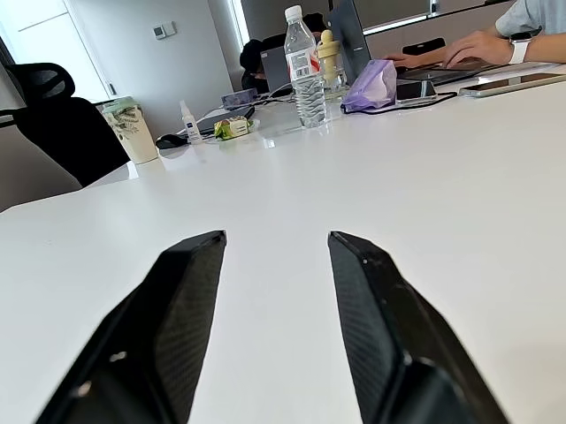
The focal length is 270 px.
The cup would linger in the frame longest under a pan in which direction, right or left? -> left
In a horizontally flipped print of this photo, which half, left or right, should you tell a friend to check for the purple pouch? -> left
Of the left or right border of the picture, which does the cup sit nearer to? -> left
After a horizontal flip of the image, would the purple pouch sit on the right side of the spray bottle near column 187, row 119? -> no
If this picture were projected onto a screen, which side would the spray bottle near column 187, row 119 be on for the audience in front: left or right? -> left
